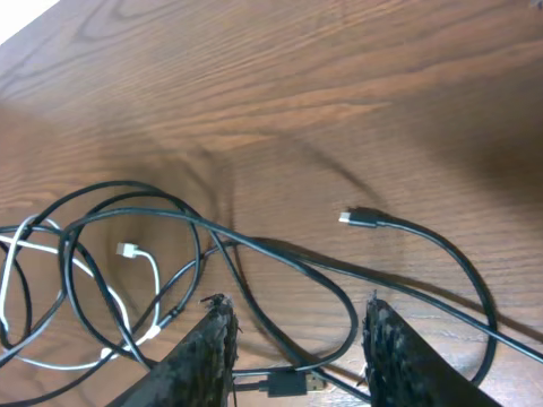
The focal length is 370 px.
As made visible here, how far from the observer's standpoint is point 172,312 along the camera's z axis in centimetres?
34.5

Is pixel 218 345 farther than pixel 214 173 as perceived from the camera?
No

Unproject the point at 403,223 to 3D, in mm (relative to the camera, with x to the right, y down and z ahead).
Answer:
(90, 13, 245)

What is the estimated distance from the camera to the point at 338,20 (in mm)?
306

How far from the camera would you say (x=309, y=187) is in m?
0.292

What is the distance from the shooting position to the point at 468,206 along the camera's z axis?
0.739 ft

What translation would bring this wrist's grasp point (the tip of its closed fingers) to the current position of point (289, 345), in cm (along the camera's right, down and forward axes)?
(0.8, 7.3, 18.2)

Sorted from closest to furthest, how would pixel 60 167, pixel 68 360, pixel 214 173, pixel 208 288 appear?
pixel 208 288 → pixel 214 173 → pixel 68 360 → pixel 60 167

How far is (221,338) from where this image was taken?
0.267ft

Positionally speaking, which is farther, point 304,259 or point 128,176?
point 128,176

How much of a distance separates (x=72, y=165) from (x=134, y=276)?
0.204 m

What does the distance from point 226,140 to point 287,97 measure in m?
0.072

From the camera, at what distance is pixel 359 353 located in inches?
9.73

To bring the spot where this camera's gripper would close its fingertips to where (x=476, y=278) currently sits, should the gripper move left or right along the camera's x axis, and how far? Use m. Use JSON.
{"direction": "right", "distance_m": 0.119}

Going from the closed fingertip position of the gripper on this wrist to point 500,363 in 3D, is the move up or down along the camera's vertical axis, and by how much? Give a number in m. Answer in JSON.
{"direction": "down", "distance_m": 0.057}

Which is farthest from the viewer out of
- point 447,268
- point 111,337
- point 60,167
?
point 60,167

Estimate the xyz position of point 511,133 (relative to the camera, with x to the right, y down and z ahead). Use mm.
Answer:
(150, -43, 219)

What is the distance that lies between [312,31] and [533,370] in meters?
0.295

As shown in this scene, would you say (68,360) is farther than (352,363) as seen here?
Yes

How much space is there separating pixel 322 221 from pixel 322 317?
0.071m

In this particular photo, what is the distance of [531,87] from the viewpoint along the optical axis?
0.713 feet

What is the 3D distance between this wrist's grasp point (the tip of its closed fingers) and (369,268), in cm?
17.2

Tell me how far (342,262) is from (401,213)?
55 mm

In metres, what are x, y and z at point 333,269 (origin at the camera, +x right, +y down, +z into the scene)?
(0.045, 0.048, 0.267)

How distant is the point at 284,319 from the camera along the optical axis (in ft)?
0.930

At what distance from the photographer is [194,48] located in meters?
0.404

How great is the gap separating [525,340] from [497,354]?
17 millimetres
